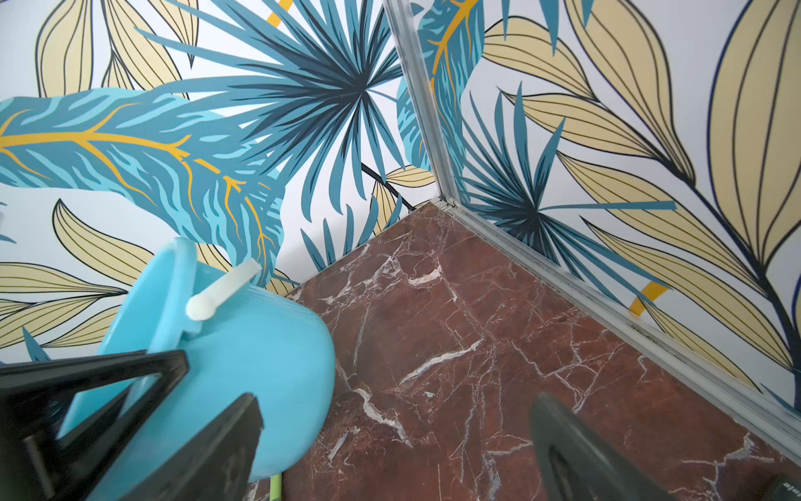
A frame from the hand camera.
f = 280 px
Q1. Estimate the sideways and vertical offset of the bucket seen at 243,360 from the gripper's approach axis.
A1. 122 mm to the left, 89 mm down.

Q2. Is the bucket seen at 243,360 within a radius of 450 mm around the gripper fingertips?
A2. Yep.

